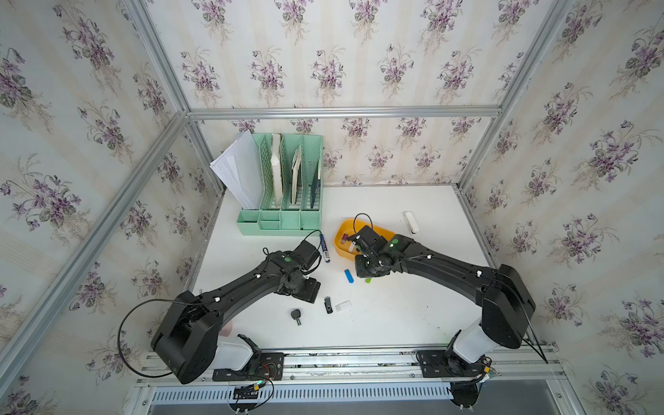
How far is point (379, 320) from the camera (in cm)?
83.7
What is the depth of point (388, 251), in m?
0.589
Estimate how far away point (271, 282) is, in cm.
54.7
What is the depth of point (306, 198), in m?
1.182
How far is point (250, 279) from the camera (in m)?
0.520
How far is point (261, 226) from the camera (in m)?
1.029
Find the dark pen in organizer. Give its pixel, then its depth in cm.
(312, 202), 112.2 cm
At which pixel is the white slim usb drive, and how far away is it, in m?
(363, 300), 0.882 m
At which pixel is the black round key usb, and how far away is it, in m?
(295, 314), 0.815 m
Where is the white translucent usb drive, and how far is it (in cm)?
(344, 304), 86.7 cm
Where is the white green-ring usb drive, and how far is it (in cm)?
(332, 287), 90.7 cm
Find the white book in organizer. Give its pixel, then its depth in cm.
(278, 197), 107.5 cm
